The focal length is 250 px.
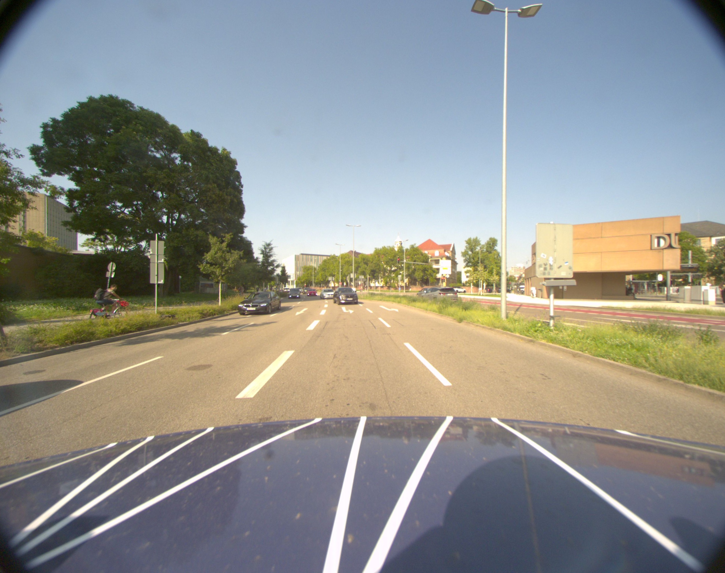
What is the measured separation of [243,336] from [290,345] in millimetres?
2701

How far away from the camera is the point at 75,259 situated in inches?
1060

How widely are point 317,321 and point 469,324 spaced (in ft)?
23.3

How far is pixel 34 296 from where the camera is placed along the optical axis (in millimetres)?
20151

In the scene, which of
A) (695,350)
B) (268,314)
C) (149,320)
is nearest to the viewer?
(695,350)

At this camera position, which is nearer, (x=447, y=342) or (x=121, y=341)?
(x=447, y=342)

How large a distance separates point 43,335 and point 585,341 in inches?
588

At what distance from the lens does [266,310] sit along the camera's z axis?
15.8 meters

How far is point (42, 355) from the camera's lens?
656 cm

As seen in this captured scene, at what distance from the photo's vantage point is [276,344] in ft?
26.0

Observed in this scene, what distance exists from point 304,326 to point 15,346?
784 cm

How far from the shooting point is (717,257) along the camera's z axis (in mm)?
69385

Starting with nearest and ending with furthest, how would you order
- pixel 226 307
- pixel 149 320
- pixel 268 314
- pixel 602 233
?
pixel 149 320 < pixel 268 314 < pixel 226 307 < pixel 602 233

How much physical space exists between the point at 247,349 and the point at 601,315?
1771cm

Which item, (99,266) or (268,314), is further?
(99,266)

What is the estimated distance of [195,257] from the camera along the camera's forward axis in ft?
78.4

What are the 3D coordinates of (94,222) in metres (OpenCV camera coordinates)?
(-23.58, -5.80, 22.28)

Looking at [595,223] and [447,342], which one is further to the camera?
[595,223]

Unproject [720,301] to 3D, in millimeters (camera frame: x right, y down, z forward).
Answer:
(27091, 935, 19336)

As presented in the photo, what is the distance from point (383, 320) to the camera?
1270 centimetres

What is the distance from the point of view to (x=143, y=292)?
33742 millimetres

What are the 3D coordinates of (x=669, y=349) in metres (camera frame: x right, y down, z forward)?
(6.85, 1.34, 5.71)

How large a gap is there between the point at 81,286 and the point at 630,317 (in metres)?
43.1
